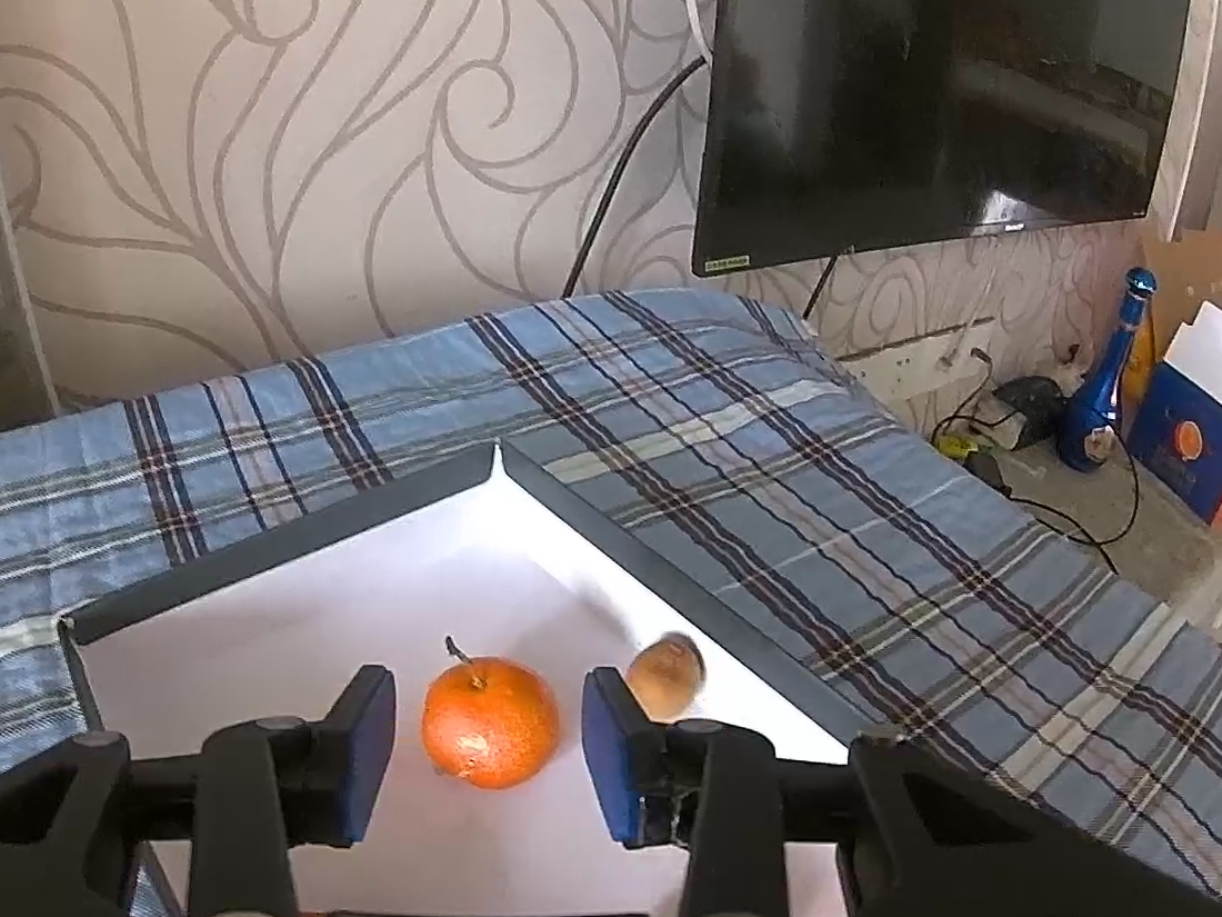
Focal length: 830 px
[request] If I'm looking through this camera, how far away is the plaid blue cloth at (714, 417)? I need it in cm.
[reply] 39.0
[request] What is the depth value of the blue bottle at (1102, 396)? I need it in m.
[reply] 0.931
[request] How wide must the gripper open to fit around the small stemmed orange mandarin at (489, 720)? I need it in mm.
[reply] 40
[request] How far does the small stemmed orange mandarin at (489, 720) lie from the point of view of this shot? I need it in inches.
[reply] 8.6
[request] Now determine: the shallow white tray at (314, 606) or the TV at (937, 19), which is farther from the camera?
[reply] TV
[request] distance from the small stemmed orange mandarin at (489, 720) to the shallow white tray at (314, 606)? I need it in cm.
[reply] 8.9
